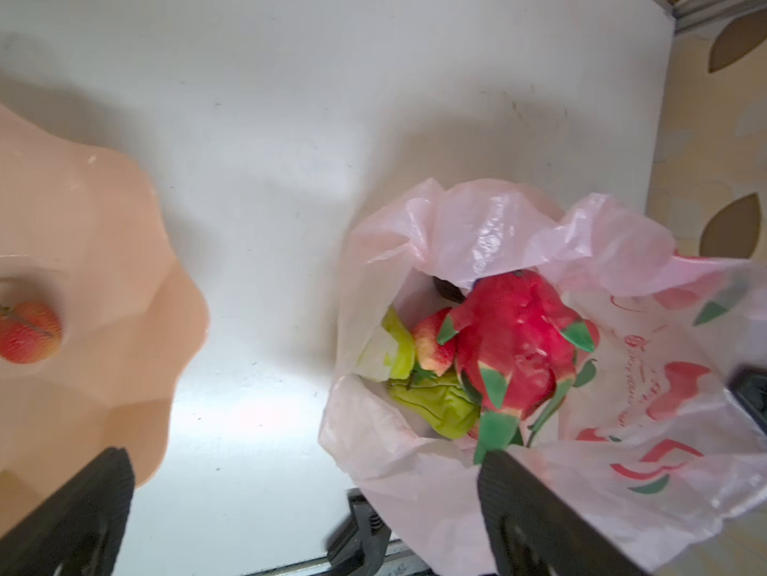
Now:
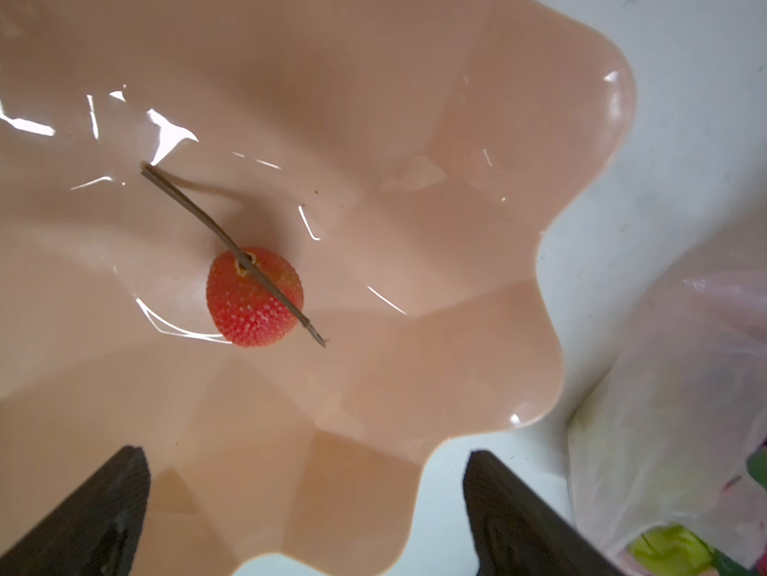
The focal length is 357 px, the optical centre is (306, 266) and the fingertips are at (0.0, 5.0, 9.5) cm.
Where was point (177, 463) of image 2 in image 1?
[9, 464]
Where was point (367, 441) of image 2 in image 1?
[139, 399]
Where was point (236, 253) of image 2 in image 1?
[2, 310]
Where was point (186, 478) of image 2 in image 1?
[16, 472]
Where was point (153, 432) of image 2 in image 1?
out of view
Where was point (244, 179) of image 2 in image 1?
[7, 268]
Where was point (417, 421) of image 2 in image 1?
[160, 373]
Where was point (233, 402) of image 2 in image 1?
[41, 409]
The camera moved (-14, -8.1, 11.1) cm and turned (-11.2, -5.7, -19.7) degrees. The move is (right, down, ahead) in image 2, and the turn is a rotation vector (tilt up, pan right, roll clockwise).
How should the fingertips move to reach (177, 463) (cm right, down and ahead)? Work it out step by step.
In image 1: (9, 464)
Lens distortion: small
Corrected for the turn = (9, 464) rotated by (11.2, 5.7, 19.7) degrees = (47, 282)
Disparity in y = 282 − 463 = -181 px
Pixels from centre = 282 − 266 = 16 px
Depth = (focal length × move down − pixels from centre × move ahead) ÷ disparity = (357 × (-8.1) − 16 × 11.1) ÷ (-181) = (-2891.7 − 177.6) ÷ (-181) = -3069.3 ÷ (-181) = 17.0 cm
Right of the camera ≈ -6.2 cm
Down from the camera ≈ 8.8 cm
Offset = (right, down, depth) − fingertips = (-6.2, 8.8, 17.0) − (0.0, 5.0, 9.5) = (-6.2, 3.8, 7.5) cm
Would the fingertips close on that exact spot? no
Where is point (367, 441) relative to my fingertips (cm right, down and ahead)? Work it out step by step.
In image 1: (139, 399)
Lens distortion: small
Corrected for the turn = (139, 399) rotated by (11.2, 5.7, 19.7) degrees = (164, 269)
Disparity in x = 164 − 367 = -203 px
Pixels from centre = 164 − 306 = -142 px
Depth = (focal length × move right − pixels from centre × move ahead) ÷ disparity = (357 × (-14) − (-142) × 11.1) ÷ (-203) = (-4998 − (-1576.2)) ÷ (-203) = -3421.8 ÷ (-203) = 16.9 cm
Right of the camera ≈ 2.9 cm
Down from the camera ≈ 7.7 cm
Offset = (right, down, depth) − fingertips = (2.9, 7.7, 16.9) − (0.0, 5.0, 9.5) = (2.9, 2.7, 7.4) cm
Would the fingertips close on that exact spot? no
